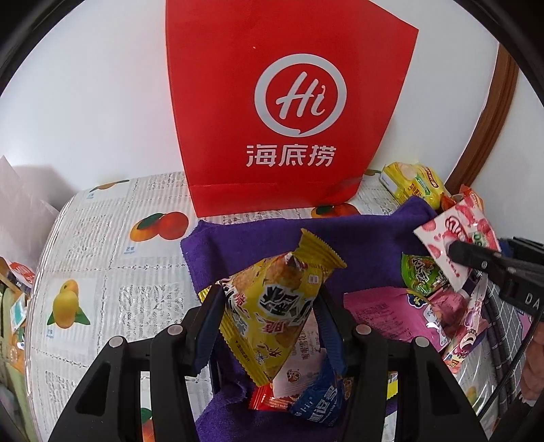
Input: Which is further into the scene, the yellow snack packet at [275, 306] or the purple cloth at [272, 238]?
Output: the purple cloth
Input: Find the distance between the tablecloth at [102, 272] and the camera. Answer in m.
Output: 0.189 meters
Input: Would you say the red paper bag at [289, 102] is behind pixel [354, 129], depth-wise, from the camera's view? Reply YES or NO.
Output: NO
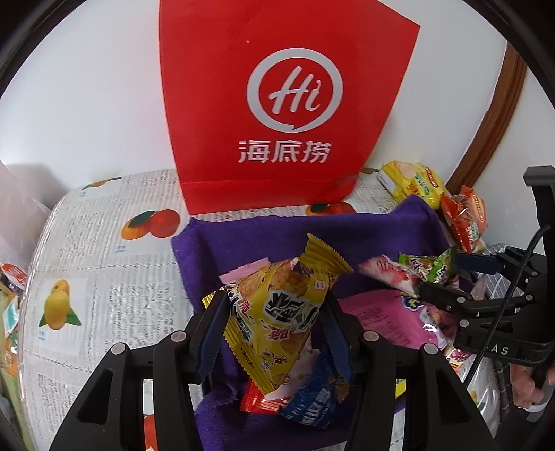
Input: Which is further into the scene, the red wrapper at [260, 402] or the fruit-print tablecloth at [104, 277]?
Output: the fruit-print tablecloth
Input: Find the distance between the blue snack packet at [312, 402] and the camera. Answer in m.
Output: 0.109 meters
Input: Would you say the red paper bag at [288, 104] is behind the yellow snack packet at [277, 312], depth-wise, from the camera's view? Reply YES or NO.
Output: YES
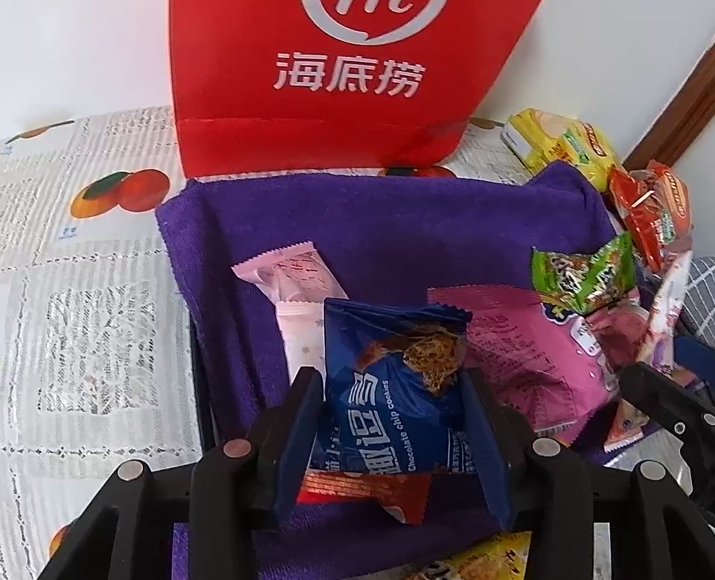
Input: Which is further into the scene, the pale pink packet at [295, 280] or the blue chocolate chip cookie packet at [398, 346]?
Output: the pale pink packet
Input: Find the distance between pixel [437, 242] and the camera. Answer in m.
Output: 0.255 meters
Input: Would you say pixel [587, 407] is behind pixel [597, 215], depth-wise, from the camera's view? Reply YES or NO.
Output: NO
